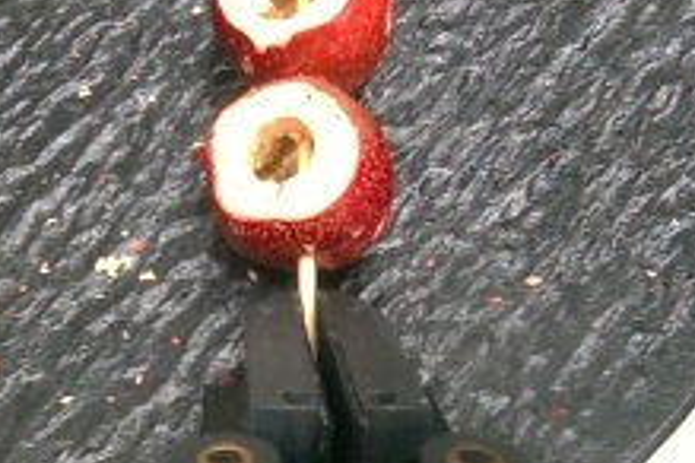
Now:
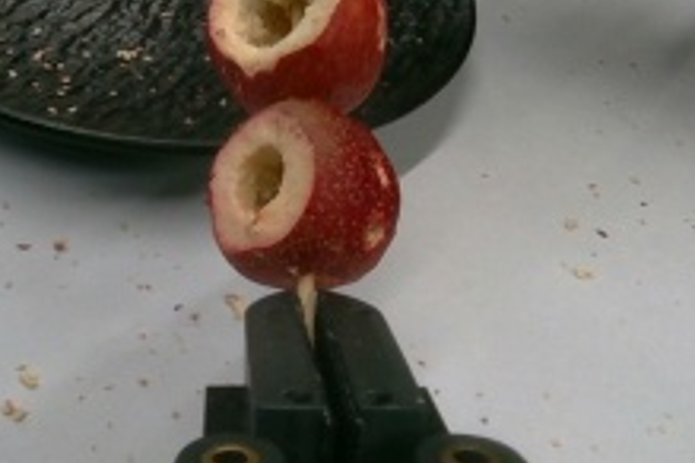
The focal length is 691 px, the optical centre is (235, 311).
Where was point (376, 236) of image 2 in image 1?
moved
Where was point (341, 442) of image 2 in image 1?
on the gripper
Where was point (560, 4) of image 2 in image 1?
out of view
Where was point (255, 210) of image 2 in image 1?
moved
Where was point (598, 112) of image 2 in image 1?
out of view
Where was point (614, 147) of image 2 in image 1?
out of view
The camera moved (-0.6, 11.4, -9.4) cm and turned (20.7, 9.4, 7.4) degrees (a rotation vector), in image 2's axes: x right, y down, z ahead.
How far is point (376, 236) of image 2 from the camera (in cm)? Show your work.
Same point in image 1: it moved, so can't triangulate
Depth ≈ 8.9 cm
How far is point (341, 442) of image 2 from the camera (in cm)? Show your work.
Same point in image 1: it moves with the camera, so can't triangulate
Depth ≈ 7.9 cm
